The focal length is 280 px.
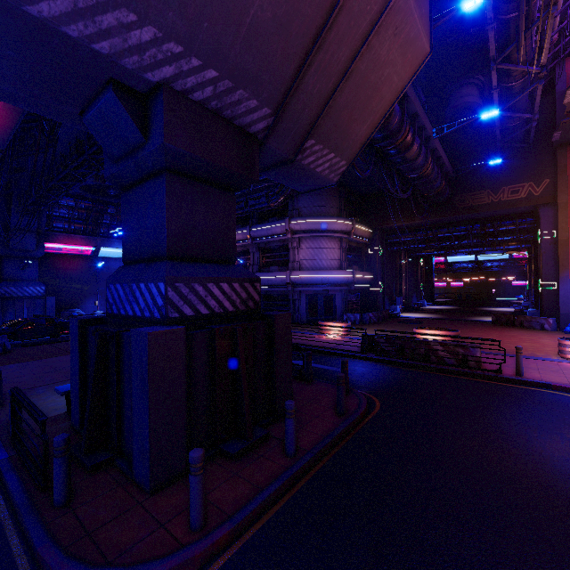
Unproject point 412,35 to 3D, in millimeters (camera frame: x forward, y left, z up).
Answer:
(8250, -3700, 7232)

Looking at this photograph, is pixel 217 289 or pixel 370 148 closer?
pixel 217 289

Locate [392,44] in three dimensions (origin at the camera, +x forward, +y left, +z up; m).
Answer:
(8.08, -3.04, 6.80)

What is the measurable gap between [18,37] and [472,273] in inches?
3095

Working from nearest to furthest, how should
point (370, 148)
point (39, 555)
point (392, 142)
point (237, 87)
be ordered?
1. point (39, 555)
2. point (237, 87)
3. point (392, 142)
4. point (370, 148)

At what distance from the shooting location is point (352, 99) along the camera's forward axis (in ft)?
28.4

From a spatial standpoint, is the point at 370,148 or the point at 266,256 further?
the point at 266,256

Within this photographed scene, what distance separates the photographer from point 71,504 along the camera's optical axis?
4.55 meters

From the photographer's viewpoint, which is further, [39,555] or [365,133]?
[365,133]

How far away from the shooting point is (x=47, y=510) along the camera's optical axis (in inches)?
174

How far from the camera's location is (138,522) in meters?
4.18

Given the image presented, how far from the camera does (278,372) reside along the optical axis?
7.40 m

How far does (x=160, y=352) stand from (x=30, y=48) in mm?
5458

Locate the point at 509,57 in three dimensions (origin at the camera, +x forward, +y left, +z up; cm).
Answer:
(1364, -1076, 1089)

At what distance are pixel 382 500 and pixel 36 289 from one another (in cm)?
3035

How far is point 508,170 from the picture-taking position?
2277 centimetres

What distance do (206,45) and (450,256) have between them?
6105cm

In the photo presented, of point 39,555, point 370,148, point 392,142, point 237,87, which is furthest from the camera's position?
point 370,148

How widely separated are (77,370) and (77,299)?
91.8 feet

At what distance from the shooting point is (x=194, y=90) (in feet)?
19.7

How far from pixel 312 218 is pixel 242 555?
22635 millimetres

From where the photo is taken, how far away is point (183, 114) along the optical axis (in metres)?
5.91

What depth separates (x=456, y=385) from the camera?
398 inches
